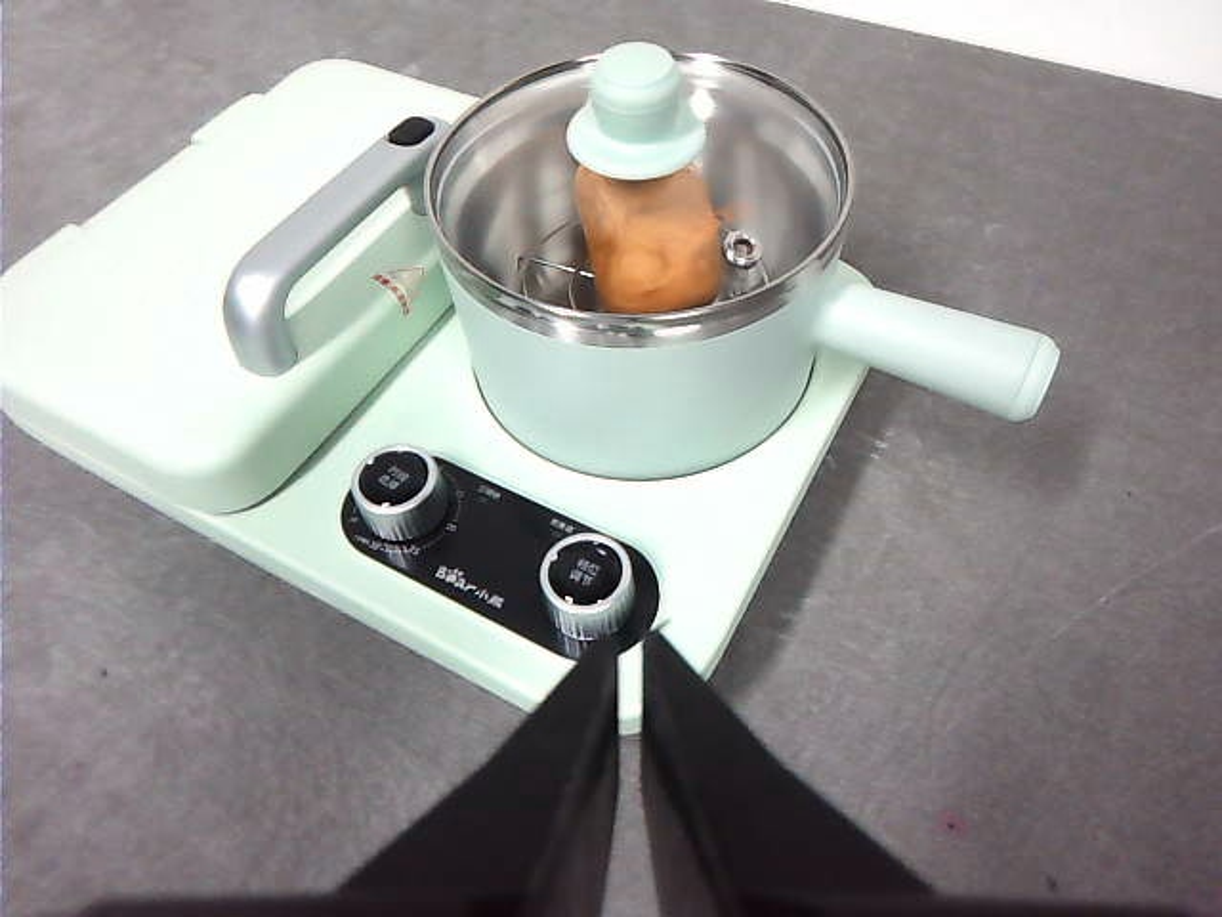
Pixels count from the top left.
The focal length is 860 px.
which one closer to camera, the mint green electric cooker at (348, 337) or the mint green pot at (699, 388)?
mint green pot
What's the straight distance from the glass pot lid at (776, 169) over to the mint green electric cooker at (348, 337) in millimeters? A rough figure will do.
186
